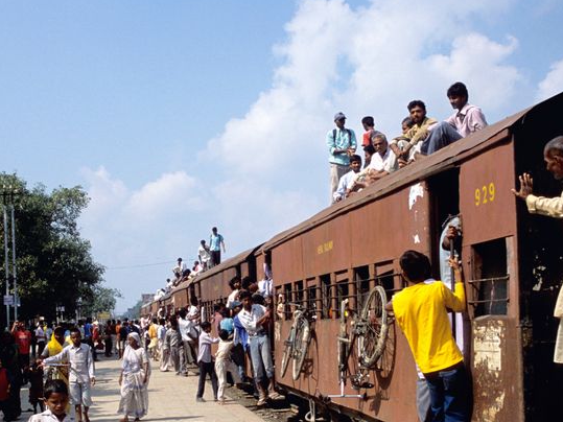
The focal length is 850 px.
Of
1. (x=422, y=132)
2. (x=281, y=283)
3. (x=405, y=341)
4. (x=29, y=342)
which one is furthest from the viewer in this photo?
(x=29, y=342)

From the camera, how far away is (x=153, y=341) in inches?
1370

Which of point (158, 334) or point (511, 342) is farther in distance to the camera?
point (158, 334)

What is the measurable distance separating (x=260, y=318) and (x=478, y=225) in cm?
919

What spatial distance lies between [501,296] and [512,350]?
55 centimetres

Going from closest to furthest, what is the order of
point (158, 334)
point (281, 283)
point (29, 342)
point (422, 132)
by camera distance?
1. point (422, 132)
2. point (281, 283)
3. point (29, 342)
4. point (158, 334)

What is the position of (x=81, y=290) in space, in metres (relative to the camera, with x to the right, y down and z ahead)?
(-14.10, 5.65, 59.35)

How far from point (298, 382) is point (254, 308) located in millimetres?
2730

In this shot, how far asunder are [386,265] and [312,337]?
3.64 meters

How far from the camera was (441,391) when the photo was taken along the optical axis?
6.29 meters

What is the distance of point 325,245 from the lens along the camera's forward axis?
10483 millimetres

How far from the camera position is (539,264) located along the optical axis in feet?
17.7

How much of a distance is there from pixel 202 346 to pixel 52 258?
35.5m

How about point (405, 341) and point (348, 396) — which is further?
point (348, 396)

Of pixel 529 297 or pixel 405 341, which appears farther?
pixel 405 341

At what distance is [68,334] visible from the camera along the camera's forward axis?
13.3 metres

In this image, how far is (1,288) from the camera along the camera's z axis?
43.9m

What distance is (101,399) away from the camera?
19.2 metres

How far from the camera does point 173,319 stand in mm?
26837

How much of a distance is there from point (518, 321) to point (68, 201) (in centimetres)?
5252

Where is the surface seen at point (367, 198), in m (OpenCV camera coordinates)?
(0.84, -0.12, 8.61)

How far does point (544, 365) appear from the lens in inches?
207

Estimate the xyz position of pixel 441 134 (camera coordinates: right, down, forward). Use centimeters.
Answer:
(164, -79, 908)
